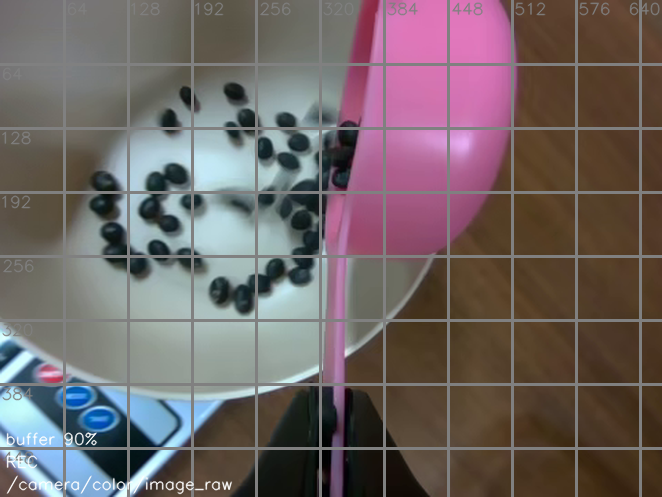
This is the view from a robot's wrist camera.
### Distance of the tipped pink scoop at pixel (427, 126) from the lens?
9.6 cm

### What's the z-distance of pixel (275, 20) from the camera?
19.0 cm

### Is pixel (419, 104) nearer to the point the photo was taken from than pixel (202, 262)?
yep

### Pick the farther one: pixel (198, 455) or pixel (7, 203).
pixel (198, 455)

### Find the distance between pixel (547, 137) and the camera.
29.6 cm

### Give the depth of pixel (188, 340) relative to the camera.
17.6 cm

